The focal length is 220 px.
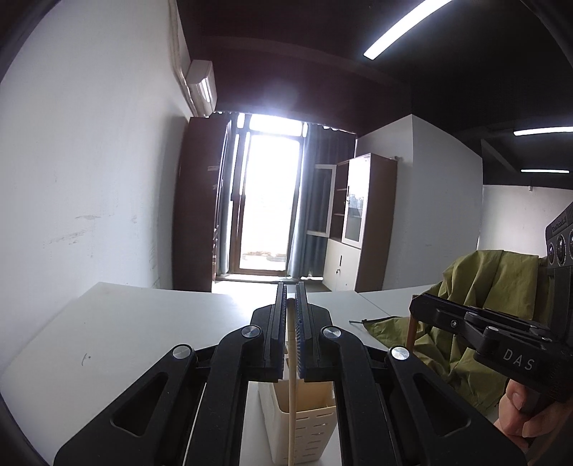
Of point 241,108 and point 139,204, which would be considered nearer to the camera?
point 139,204

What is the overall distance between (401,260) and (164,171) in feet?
8.205

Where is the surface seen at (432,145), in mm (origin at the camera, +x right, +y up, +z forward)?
(1710, 1105, 2081)

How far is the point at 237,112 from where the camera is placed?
278.2cm

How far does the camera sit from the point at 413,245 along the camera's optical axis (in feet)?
7.179

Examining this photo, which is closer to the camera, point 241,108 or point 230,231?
point 241,108

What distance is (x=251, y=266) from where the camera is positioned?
11.378 ft

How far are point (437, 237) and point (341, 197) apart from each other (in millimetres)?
1372

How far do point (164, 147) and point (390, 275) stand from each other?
2.634 meters

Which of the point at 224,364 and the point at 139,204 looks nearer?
the point at 224,364

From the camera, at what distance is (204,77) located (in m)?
1.490

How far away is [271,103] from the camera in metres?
2.702

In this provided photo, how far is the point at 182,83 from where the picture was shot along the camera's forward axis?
1.376 m

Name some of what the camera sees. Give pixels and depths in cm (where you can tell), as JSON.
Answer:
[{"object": "pale wooden chopstick", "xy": [292, 394]}, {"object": "cream utensil holder", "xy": [304, 426], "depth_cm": 17.4}, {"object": "jacket", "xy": [483, 297]}, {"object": "white table", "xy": [125, 329], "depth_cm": 44.4}]

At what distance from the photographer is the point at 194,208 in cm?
203.8

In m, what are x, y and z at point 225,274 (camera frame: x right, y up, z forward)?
(-0.989, -0.564, 3.191)

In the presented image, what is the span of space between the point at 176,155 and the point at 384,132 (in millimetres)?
2543

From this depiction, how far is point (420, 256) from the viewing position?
2225 millimetres
